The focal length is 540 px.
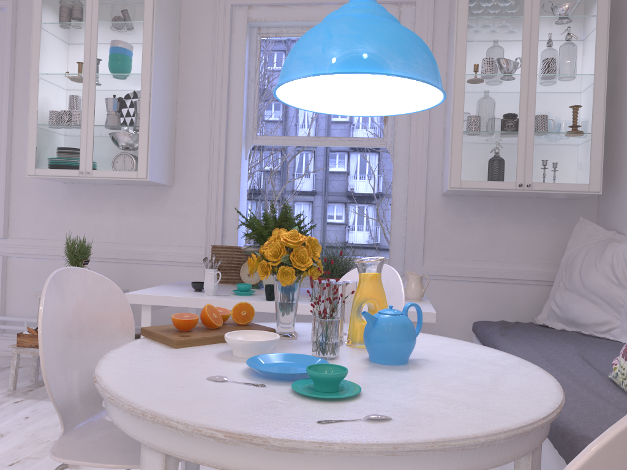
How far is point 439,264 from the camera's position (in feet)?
11.4

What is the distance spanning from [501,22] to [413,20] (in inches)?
26.3

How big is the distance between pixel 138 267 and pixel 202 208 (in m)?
0.61

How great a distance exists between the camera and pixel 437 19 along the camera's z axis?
137 inches

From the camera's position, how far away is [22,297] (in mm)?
3877

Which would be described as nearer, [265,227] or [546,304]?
[265,227]

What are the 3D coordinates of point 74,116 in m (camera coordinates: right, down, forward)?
(-1.50, -0.74, 3.40)

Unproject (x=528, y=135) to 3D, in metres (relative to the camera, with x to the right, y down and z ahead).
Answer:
(1.19, -0.55, 3.01)

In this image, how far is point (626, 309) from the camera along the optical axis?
8.88 ft

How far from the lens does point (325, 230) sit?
22.8ft

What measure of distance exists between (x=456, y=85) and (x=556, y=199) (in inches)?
38.9

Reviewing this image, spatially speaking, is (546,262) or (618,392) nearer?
(618,392)

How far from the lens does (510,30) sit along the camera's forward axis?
3.03 meters

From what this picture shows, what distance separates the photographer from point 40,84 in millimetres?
3428

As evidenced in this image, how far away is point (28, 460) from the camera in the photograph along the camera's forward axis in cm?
217

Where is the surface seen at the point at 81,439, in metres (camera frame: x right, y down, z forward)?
(-0.57, 0.50, 1.33)

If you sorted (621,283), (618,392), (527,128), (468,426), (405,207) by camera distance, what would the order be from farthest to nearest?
(405,207) → (527,128) → (621,283) → (618,392) → (468,426)

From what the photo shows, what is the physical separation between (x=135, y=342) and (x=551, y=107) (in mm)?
2543

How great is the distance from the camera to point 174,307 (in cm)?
372

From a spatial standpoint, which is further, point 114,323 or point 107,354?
point 114,323

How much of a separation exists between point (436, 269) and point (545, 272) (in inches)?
25.8

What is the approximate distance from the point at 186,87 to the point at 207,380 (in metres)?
2.92

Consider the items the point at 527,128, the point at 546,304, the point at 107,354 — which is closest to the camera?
the point at 107,354
